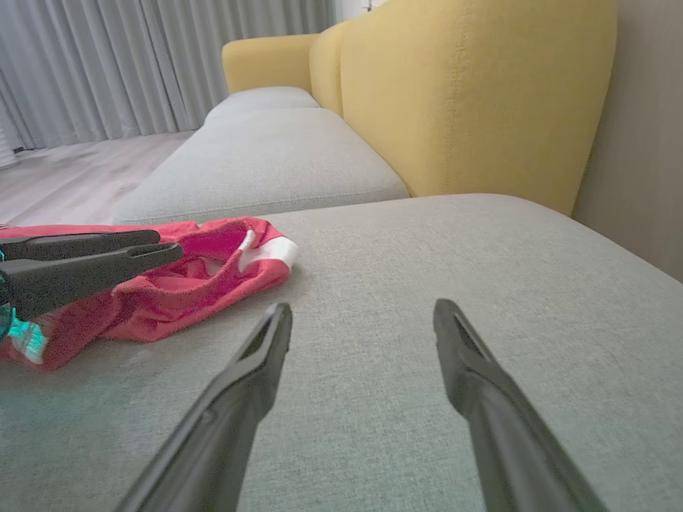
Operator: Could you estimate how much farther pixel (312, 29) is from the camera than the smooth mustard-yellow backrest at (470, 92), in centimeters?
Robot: ~273cm.
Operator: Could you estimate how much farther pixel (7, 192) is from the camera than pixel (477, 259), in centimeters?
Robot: ~178cm.
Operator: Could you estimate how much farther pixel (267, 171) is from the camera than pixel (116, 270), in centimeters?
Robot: ~49cm.
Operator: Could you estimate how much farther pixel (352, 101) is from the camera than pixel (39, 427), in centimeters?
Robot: ~112cm.
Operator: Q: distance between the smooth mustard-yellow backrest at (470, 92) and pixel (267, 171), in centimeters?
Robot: ~39cm.
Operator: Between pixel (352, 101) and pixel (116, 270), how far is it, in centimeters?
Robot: ~126cm.
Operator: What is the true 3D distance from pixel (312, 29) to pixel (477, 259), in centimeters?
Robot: ~361cm.
